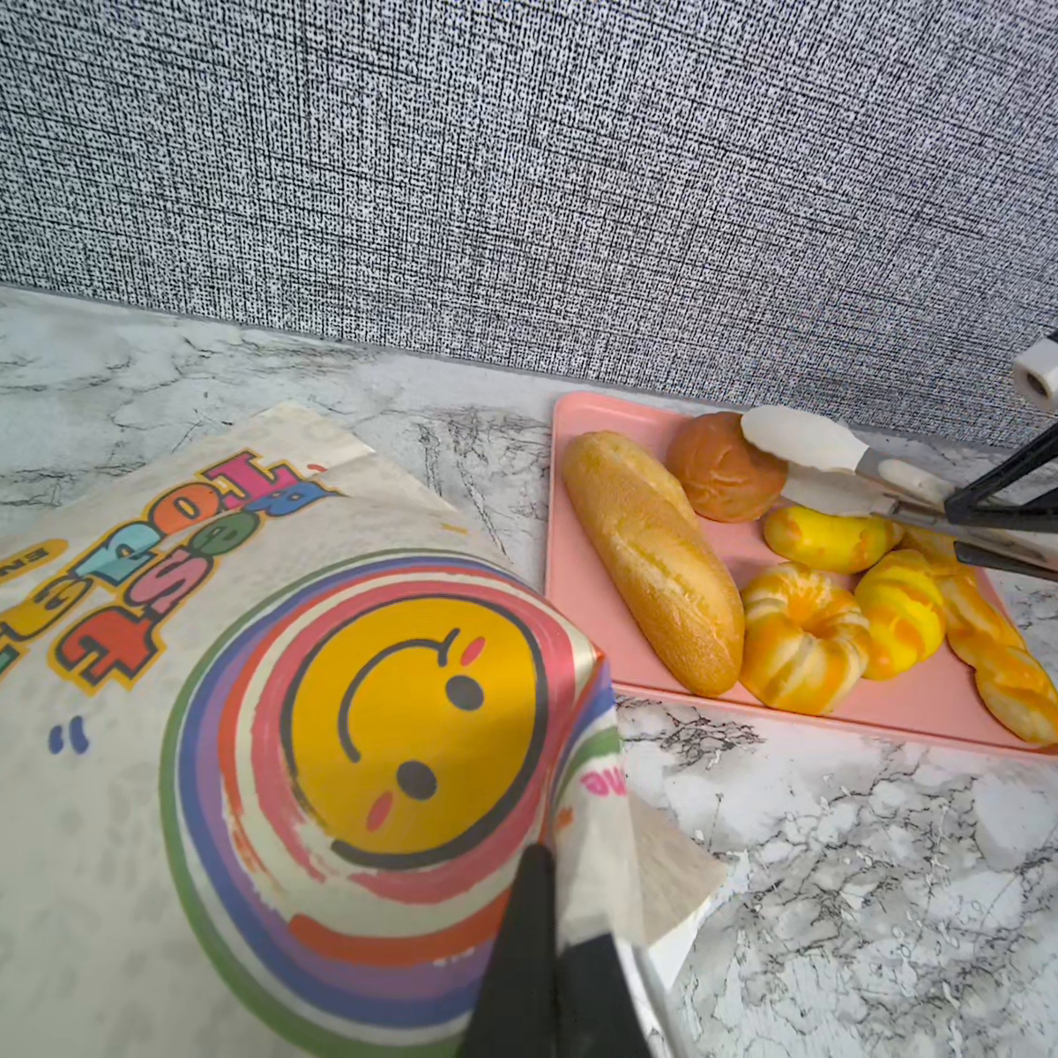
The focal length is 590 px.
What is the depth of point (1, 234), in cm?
44.4
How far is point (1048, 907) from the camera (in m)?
0.340
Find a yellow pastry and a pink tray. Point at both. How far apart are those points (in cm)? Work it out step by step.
Yellow pastry: pixel (808, 629), depth ≈ 38.5 cm
Pink tray: pixel (926, 703), depth ≈ 40.8 cm
Gap in the image plane ≈ 10.4 cm
Depth gap = 40.8 - 38.5 = 2.3 cm
Distance = √(gap in the image plane² + depth gap²) = √(10.4² + 2.3²) = 10.7 cm
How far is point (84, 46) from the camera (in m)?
0.378
